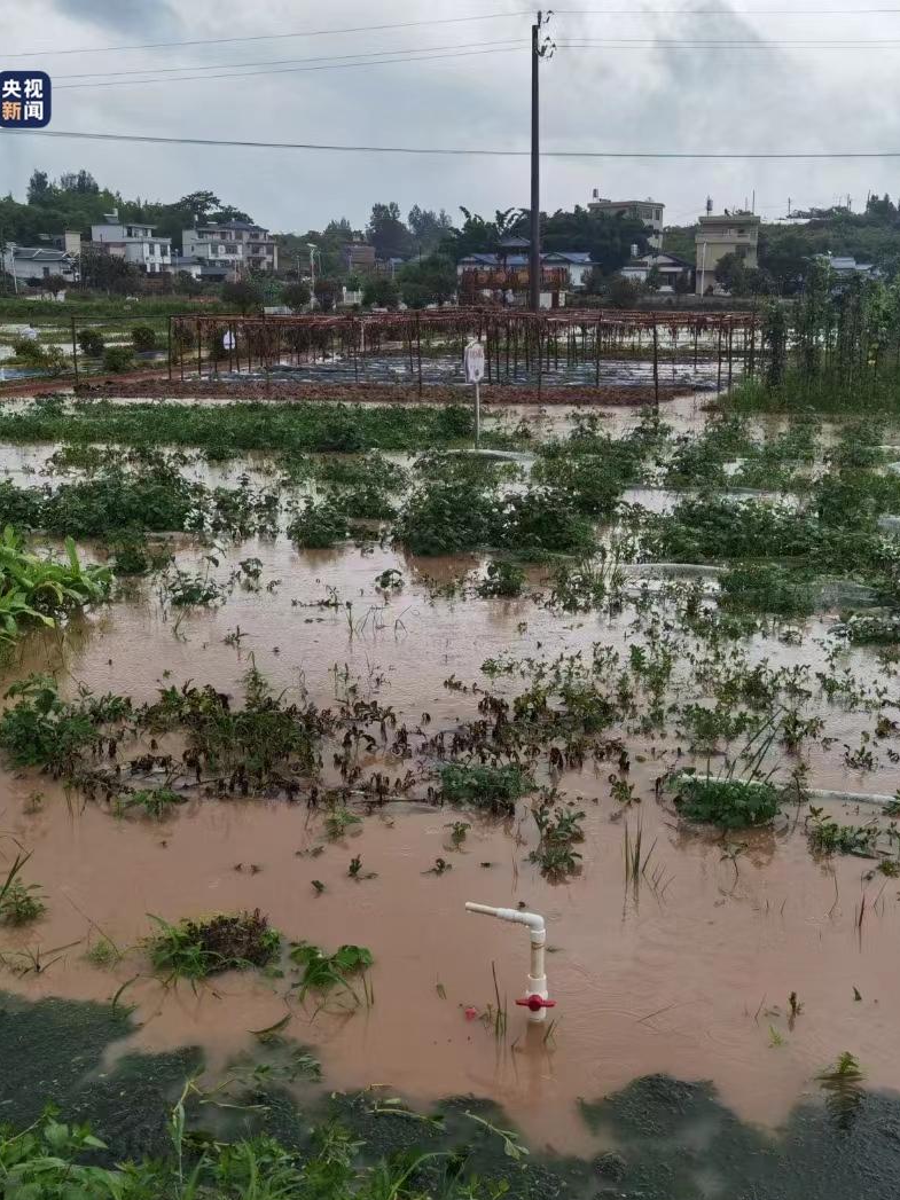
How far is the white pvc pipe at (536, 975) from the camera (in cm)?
411.9
